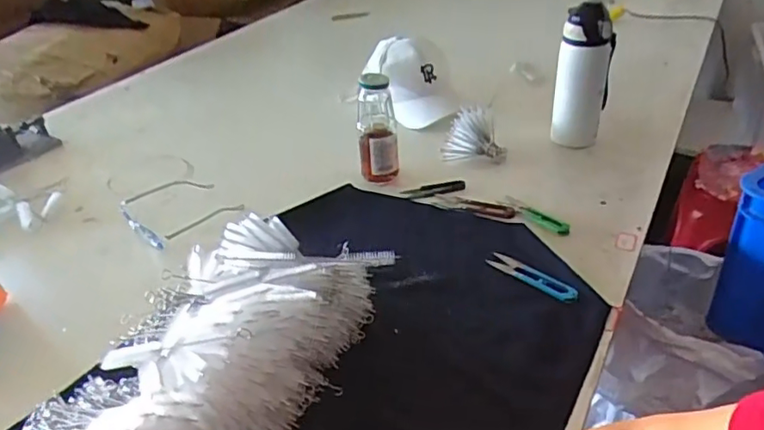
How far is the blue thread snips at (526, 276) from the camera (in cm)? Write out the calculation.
Edge pixels: (493, 256), (577, 298)
Real span ≈ 11.5 cm
Span in the image = √((577 - 493)² + (298 - 256)²) = 94 px
Focal length ≈ 570 px
Depth = focal length · real span / span in the image = 570 · 11.5 / 94 = 69.7 cm
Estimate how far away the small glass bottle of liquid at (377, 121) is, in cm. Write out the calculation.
Edge pixels: (371, 73), (381, 184)
Real span ≈ 17.2 cm
Span in the image = √((381 - 371)² + (184 - 73)²) = 111 px
Depth = focal length · real span / span in the image = 570 · 17.2 / 111 = 88.3 cm
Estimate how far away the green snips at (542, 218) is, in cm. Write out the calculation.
Edge pixels: (507, 200), (570, 230)
Real span ≈ 9.9 cm
Span in the image = √((570 - 507)² + (230 - 200)²) = 70 px
Depth = focal length · real span / span in the image = 570 · 9.9 / 70 = 80.6 cm
